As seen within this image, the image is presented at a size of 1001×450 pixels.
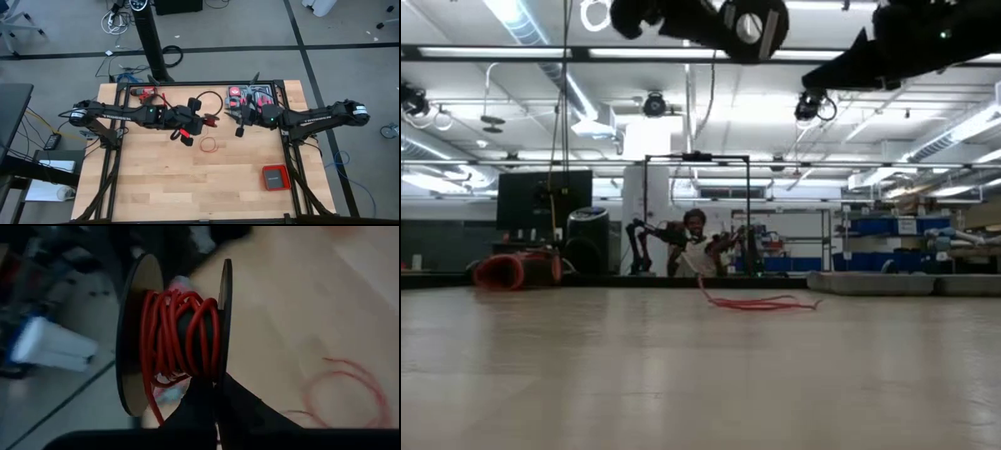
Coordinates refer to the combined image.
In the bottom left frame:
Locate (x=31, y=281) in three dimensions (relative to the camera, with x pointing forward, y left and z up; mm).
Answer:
(3065, 2278, 758)

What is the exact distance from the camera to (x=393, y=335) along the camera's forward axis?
10.65 inches

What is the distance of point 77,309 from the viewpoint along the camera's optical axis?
329.9 cm

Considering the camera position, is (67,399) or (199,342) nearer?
(199,342)

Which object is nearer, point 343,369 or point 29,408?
point 343,369

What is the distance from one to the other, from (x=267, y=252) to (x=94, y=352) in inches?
97.27

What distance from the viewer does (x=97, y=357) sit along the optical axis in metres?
2.445

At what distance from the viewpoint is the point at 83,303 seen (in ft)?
10.611

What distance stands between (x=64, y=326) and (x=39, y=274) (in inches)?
30.79

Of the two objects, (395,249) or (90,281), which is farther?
(90,281)

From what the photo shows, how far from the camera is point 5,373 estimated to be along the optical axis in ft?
10.593

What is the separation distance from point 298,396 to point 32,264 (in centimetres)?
373.4

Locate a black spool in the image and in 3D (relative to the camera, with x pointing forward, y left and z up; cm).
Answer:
[184, 340], at (9.9, 0.7, -0.1)

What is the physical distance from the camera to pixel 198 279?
545mm

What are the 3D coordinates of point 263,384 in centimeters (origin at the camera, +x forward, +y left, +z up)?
(35.4, -9.9, -7.2)

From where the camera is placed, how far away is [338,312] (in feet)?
1.050

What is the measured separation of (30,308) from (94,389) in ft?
6.347

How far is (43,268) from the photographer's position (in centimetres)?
310.7
